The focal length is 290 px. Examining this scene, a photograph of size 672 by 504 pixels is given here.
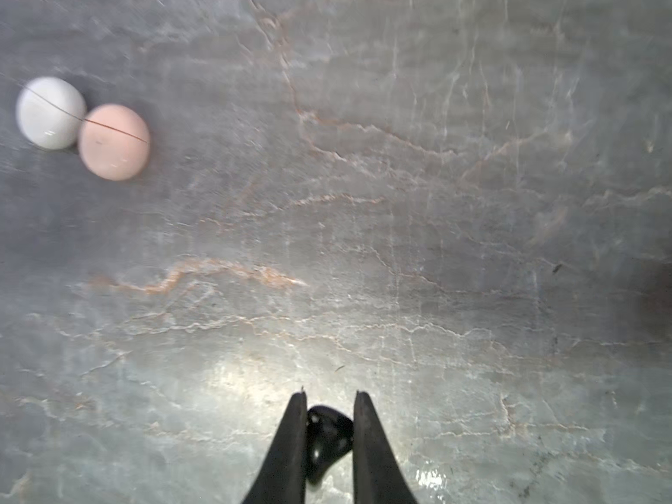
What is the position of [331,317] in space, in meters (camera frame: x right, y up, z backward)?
(-0.003, -0.038, -0.184)

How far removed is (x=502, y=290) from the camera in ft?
0.55

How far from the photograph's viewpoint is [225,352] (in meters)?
0.20

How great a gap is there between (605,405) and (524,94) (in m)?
0.16

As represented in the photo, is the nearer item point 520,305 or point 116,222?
point 520,305

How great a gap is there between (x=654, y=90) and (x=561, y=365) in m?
0.14

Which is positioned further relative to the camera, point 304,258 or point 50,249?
point 50,249

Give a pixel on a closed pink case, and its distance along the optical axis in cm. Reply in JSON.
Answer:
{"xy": [113, 142], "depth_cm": 19.3}

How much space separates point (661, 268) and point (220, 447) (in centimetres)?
27.3

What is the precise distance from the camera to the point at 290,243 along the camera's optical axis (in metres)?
0.19

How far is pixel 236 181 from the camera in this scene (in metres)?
0.20

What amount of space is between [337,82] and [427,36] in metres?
0.06

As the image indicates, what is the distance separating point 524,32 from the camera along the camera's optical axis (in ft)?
0.55

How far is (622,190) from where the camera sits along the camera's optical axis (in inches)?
6.21

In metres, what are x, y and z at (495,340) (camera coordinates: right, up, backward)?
(0.089, -0.046, -0.167)

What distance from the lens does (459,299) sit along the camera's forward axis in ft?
0.56

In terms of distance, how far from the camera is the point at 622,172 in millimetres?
158

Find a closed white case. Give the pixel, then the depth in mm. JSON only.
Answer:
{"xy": [51, 112], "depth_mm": 205}

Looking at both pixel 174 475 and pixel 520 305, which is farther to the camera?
pixel 174 475
